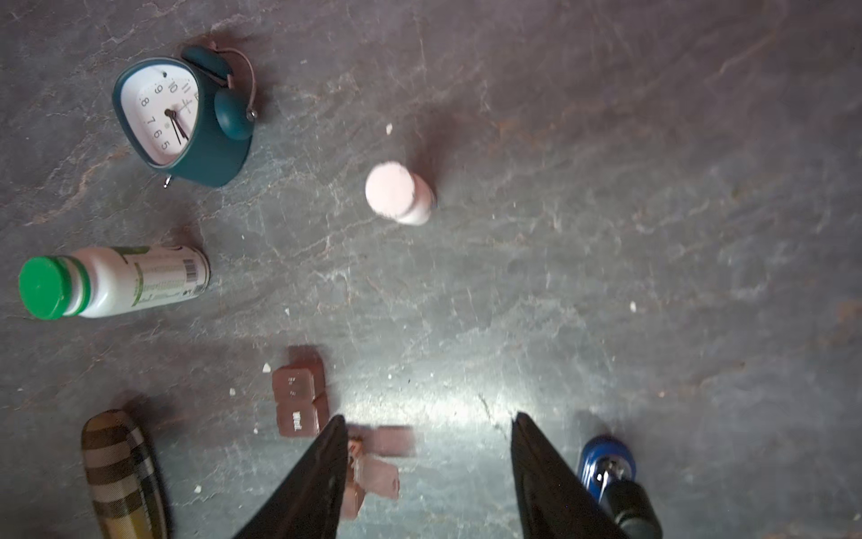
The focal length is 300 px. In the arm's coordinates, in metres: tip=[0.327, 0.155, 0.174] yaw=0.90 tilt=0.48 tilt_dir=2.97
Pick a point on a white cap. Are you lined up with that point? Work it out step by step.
White cap: at (390, 186)
Going straight down, the gripper lands at: (471, 316)
Error right in the picture ≈ -0.042 m
Error up in the picture ≈ 0.089 m
Picture right, in the arm's axes = (cos(yaw), sin(yaw)) = (cos(0.90), sin(0.90)) = (0.622, 0.783)
Picture up, in the arm's axes = (-sin(yaw), cos(yaw)) = (-0.783, 0.622)
Move = error right × picture right + error up × picture up = -0.042 × (0.622, 0.783) + 0.089 × (-0.783, 0.622) = (-0.096, 0.022) m
Target = tip + move = (0.327, 0.155) + (-0.096, 0.022) = (0.231, 0.177) m
Distance to move = √((-0.096)² + 0.022²) = 0.098 m
Lined up (within 0.02 m)? 0.098 ≥ 0.02, so no
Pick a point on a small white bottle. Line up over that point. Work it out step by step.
Small white bottle: at (103, 281)
Going straight down, the gripper lands at: (471, 316)
Error right in the picture ≈ -0.253 m
Error up in the picture ≈ 0.031 m
Picture right, in the arm's axes = (cos(yaw), sin(yaw)) = (cos(0.90), sin(0.90)) = (0.622, 0.783)
Picture up, in the arm's axes = (-sin(yaw), cos(yaw)) = (-0.783, 0.622)
Move = error right × picture right + error up × picture up = -0.253 × (0.622, 0.783) + 0.031 × (-0.783, 0.622) = (-0.182, -0.179) m
Target = tip + move = (0.327, 0.155) + (-0.182, -0.179) = (0.145, -0.024) m
Distance to move = √((-0.182)² + (-0.179)²) = 0.255 m
Lined up to begin with (within 0.02 m)? 0.255 ≥ 0.02, so no
